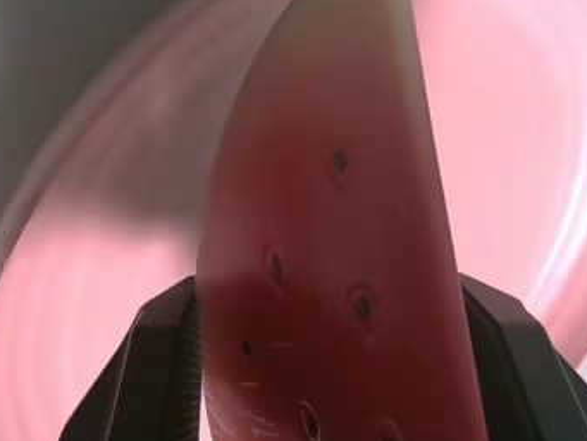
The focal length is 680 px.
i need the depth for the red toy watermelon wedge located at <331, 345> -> The red toy watermelon wedge located at <331, 345> sits about 3.7 in away.
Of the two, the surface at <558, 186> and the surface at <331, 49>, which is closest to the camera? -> The surface at <331, 49> is the nearer one.
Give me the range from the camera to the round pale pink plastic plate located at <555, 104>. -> 6.9 in or so.
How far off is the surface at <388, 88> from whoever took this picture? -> Maybe 3.1 in.
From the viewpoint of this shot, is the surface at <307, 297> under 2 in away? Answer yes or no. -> No.
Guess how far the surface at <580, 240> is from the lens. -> Roughly 8.4 in.
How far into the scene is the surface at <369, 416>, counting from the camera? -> Somewhere near 3.6 in.
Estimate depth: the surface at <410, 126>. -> Close to 3.1 in.
